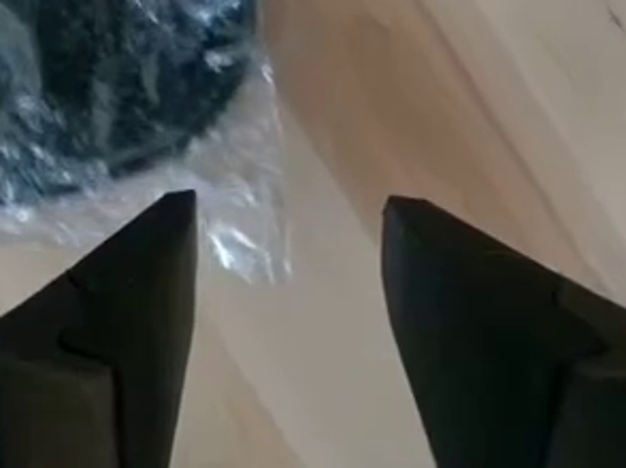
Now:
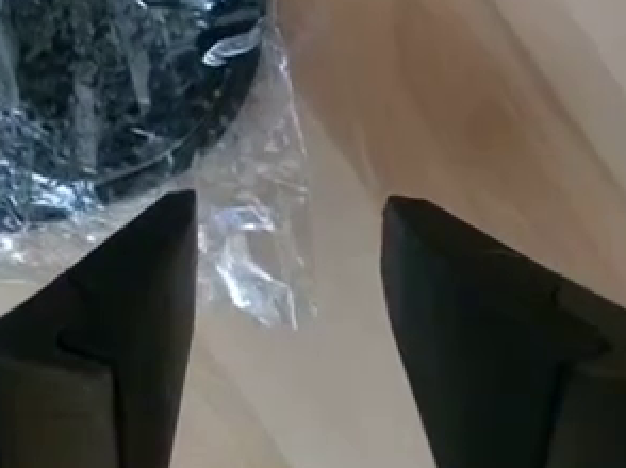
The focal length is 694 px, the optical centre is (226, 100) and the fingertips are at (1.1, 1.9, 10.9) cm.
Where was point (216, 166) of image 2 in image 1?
[210, 152]
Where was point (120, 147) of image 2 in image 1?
[130, 135]
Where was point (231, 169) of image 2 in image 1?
[222, 154]
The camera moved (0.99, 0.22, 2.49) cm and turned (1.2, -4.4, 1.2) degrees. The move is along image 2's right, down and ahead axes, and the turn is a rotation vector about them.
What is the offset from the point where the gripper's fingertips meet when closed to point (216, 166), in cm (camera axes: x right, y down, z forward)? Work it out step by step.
Match in image 1: (210, 152)
Lens distortion: small
With the camera's turn undone = (210, 152) rotated by (-1.2, 4.4, -1.2) degrees = (265, 166)
Disparity in x = 265 − 216 = 49 px
Pixels from centre = 265 − 226 = 39 px
Depth = (focal length × move right − pixels from centre × move ahead) ÷ disparity = (694 × 0.99 − 39 × 2.49) ÷ 49 = (687.06 − 97.11) ÷ 49 = 589.95 ÷ 49 = 12.0 cm
Right of the camera = (x − centre x) × depth ÷ focal length = (216 − 226) × 12.0 ÷ 694 = -0.2 cm
Down from the camera = (y − centre y) × depth ÷ focal length = (166 − 100) × 12.0 ÷ 694 = 1.1 cm
Offset = (right, down, depth) − fingertips = (-0.2, 1.1, 12.0) − (1.1, 1.9, 10.9) = (-1.3, -0.8, 1.1) cm
Between the fingers? maybe
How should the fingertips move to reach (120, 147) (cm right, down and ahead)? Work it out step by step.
Match in image 1: (130, 135)
Lens distortion: small
With the camera's turn undone = (130, 135) rotated by (-1.2, 4.4, -1.2) degrees = (185, 151)
Disparity in x = 185 − 120 = 65 px
Pixels from centre = 185 − 226 = -41 px
Depth = (focal length × move right − pixels from centre × move ahead) ÷ disparity = (694 × 0.99 − (-41) × 2.49) ÷ 65 = (687.06 − (-102.09)) ÷ 65 = 789.15 ÷ 65 = 12.1 cm
Right of the camera = (x − centre x) × depth ÷ focal length = (120 − 226) × 12.1 ÷ 694 = -1.8 cm
Down from the camera = (y − centre y) × depth ÷ focal length = (147 − 100) × 12.1 ÷ 694 = 0.8 cm
Offset = (right, down, depth) − fingertips = (-1.8, 0.8, 12.1) − (1.1, 1.9, 10.9) = (-2.9, -1.1, 1.2) cm
Between the fingers? maybe
